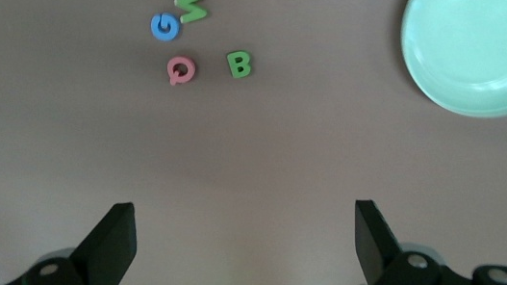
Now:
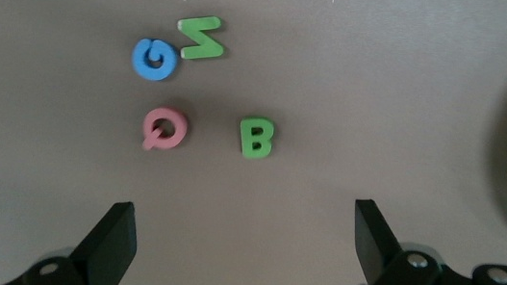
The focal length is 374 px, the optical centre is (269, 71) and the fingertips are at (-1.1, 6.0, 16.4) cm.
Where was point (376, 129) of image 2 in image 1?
[316, 44]
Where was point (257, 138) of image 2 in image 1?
[239, 64]
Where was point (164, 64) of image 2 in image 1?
[172, 29]
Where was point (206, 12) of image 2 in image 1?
out of view
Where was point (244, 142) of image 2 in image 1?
[232, 68]
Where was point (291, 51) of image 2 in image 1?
[250, 4]
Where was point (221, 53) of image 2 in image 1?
[206, 14]
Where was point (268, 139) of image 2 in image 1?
[247, 63]
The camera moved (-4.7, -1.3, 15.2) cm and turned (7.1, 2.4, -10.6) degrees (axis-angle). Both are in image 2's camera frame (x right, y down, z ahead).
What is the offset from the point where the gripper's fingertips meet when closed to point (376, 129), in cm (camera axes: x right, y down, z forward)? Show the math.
Same point in image 1: (316, 44)
Lens distortion: small
With the camera's turn undone = (316, 44) rotated by (-7.1, -2.4, 10.6) degrees = (300, 98)
Disparity in x = 300 − 376 = -76 px
Pixels from centre = 300 − 269 = 31 px
Depth = (focal length × move right − pixels from centre × move ahead) ÷ disparity = (374 × (-4.7) − 31 × 15.2) ÷ (-76) = (-1757.8 − 471.2) ÷ (-76) = -2229 ÷ (-76) = 29.3 cm
Right of the camera = (x − centre x) × depth ÷ focal length = (376 − 269) × 29.3 ÷ 374 = 8.4 cm
Down from the camera = (y − centre y) × depth ÷ focal length = (129 − 71) × 29.3 ÷ 374 = 4.5 cm
Offset = (right, down, depth) − fingertips = (8.4, 4.5, 29.3) − (-1.1, 6.0, 16.4) = (9.5, -1.5, 12.9) cm
Between the fingers? no
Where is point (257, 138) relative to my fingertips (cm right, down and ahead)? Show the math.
Same point in image 1: (239, 64)
Lens distortion: small
With the camera's turn undone = (239, 64) rotated by (-7.1, -2.4, 10.6) degrees = (221, 103)
Disparity in x = 221 − 257 = -36 px
Pixels from centre = 221 − 269 = -48 px
Depth = (focal length × move right − pixels from centre × move ahead) ÷ disparity = (374 × (-4.7) − (-48) × 15.2) ÷ (-36) = (-1757.8 − (-729.6)) ÷ (-36) = -1028.2 ÷ (-36) = 28.6 cm
Right of the camera = (x − centre x) × depth ÷ focal length = (257 − 269) × 28.6 ÷ 374 = -0.9 cm
Down from the camera = (y − centre y) × depth ÷ focal length = (138 − 71) × 28.6 ÷ 374 = 5.1 cm
Offset = (right, down, depth) − fingertips = (-0.9, 5.1, 28.6) − (-1.1, 6.0, 16.4) = (0.2, -0.9, 12.2) cm
Between the fingers? no
